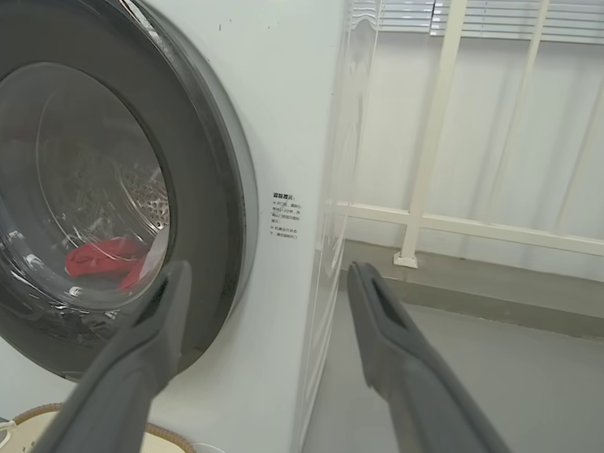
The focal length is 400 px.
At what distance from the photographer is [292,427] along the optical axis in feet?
1.597

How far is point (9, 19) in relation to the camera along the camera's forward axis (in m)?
0.362

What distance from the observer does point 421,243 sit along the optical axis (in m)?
1.513

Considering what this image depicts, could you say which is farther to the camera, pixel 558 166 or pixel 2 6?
pixel 558 166

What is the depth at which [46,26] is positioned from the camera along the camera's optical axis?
357 millimetres

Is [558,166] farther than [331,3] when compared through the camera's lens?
Yes

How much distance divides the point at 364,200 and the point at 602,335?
0.797m

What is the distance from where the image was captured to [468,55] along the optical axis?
1317mm

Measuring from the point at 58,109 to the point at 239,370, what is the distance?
40.6cm

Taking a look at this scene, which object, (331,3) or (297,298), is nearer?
(331,3)

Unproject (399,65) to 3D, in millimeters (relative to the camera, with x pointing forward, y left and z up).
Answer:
(1351, -310, 526)

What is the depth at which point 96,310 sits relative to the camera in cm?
49.6

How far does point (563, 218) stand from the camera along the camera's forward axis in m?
1.246

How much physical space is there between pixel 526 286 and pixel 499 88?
627 millimetres

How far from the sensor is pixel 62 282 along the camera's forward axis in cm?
52.0

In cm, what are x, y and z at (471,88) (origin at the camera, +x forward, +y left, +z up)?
(133.8, -53.2, 44.1)

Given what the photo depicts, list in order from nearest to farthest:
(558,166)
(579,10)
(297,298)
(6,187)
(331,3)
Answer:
(331,3)
(297,298)
(6,187)
(579,10)
(558,166)

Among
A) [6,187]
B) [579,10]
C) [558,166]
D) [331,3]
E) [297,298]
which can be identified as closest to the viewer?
[331,3]

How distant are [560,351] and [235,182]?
1.113 m

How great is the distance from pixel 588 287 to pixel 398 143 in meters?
0.759

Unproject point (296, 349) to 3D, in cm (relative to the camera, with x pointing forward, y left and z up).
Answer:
(44.6, 0.7, -13.9)

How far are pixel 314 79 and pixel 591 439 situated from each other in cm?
90.7

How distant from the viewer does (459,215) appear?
1445mm
